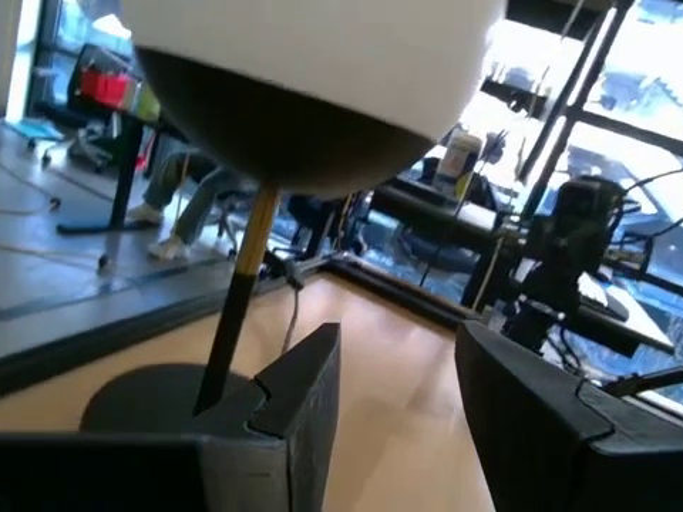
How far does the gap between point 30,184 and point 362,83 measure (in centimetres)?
391.2

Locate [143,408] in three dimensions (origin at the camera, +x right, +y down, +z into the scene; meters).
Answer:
(-0.136, 0.104, 0.313)

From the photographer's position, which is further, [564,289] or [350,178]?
[564,289]

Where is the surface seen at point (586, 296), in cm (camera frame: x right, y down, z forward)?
(55.8, 9.2, 104.0)

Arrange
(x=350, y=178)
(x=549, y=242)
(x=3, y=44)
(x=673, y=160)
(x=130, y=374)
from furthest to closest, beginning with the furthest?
(x=3, y=44) > (x=673, y=160) > (x=549, y=242) > (x=130, y=374) > (x=350, y=178)

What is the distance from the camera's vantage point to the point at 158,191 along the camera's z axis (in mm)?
3339

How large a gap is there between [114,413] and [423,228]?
917 millimetres

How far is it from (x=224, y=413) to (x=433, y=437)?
1.437 ft

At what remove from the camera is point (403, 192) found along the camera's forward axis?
1167mm

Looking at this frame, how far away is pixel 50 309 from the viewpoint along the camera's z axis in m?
2.025

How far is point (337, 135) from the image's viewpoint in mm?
206

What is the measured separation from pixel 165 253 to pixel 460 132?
84.50 inches

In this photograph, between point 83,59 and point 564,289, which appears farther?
point 83,59

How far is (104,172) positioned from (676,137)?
4327 millimetres

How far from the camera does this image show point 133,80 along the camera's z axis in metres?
2.412

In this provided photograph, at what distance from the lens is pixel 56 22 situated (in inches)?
161.90

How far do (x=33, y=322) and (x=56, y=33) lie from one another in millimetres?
3433

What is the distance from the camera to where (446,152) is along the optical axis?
1.452m

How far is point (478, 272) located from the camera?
1.056 m

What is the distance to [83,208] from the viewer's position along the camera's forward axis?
3.215 meters

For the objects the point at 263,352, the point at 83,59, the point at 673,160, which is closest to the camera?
the point at 263,352

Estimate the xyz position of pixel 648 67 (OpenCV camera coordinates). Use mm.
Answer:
(2028, -1247, 3019)

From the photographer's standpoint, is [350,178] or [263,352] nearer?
[350,178]
